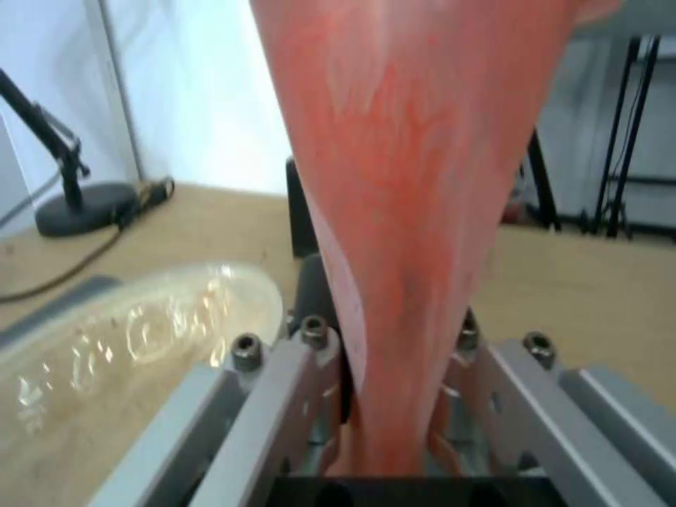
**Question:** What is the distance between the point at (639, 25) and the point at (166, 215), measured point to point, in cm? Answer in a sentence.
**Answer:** The point at (639, 25) and the point at (166, 215) sit about 153.7 cm from each other.

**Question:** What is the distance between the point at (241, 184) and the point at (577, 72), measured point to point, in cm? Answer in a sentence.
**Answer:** The point at (241, 184) and the point at (577, 72) sit about 239.0 cm from each other.

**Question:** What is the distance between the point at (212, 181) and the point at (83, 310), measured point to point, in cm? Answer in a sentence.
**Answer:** The point at (212, 181) and the point at (83, 310) sit about 47.2 cm from each other.

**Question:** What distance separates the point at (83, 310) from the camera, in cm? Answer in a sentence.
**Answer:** Along the camera's viewing axis, the point at (83, 310) is 23.2 cm out.

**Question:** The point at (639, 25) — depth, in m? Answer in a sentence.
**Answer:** Along the camera's viewing axis, the point at (639, 25) is 1.162 m out.

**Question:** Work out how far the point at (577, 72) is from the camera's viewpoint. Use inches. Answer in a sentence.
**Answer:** The depth of the point at (577, 72) is 84.7 in.

